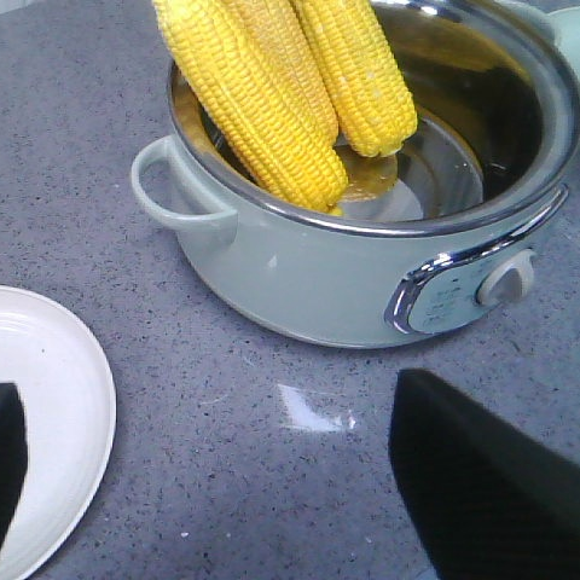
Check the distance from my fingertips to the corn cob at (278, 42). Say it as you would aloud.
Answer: Thirty-one centimetres.
